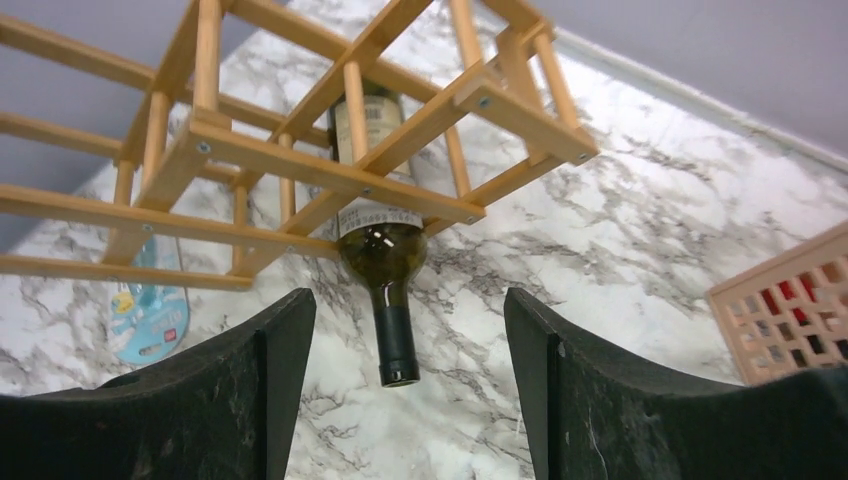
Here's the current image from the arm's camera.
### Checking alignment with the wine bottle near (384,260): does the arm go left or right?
Left

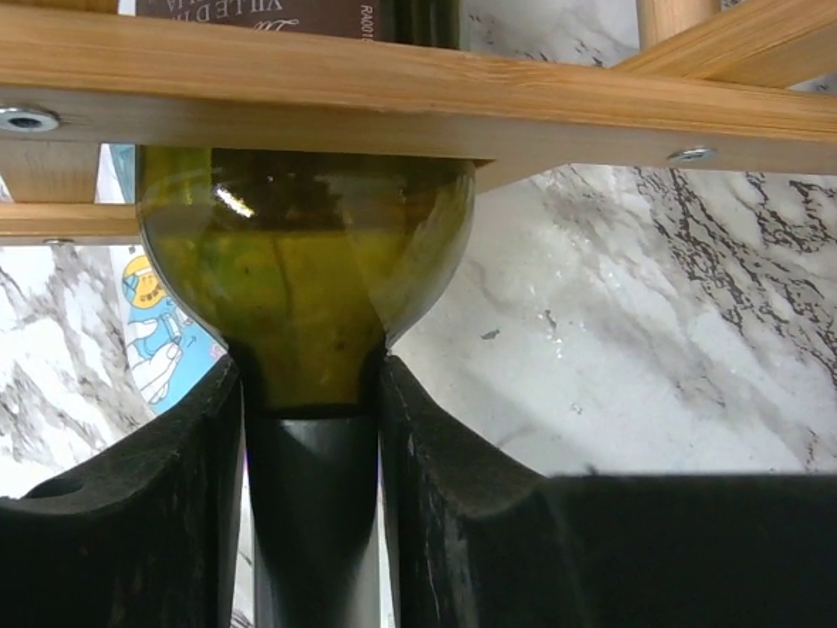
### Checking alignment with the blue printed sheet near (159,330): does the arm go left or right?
Left

